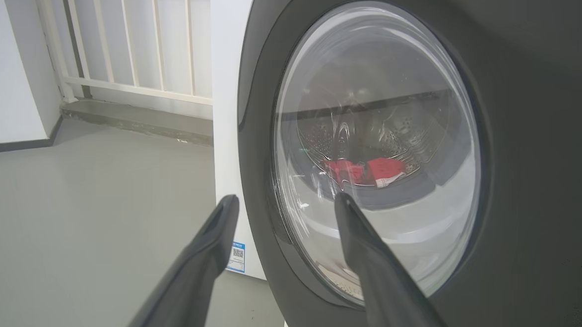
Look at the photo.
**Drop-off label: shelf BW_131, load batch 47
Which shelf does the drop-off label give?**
Shelf BW_131

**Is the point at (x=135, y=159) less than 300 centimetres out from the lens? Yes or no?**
yes

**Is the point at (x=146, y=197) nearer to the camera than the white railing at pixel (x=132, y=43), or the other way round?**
the point at (x=146, y=197)

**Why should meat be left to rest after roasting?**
Resting lets the juices settle back through the meat so it stays moist when cut.

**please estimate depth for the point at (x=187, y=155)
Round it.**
The depth is 126 centimetres.

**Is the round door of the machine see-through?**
Yes, it's see-through.

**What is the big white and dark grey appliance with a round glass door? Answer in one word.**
Washer

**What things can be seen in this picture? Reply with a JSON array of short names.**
["front-loading washing machine", "red cloth items", "railing", "floor", "wall", "sticker label", "gripper fingers"]

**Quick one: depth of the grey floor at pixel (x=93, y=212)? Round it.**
It's 82 centimetres away.

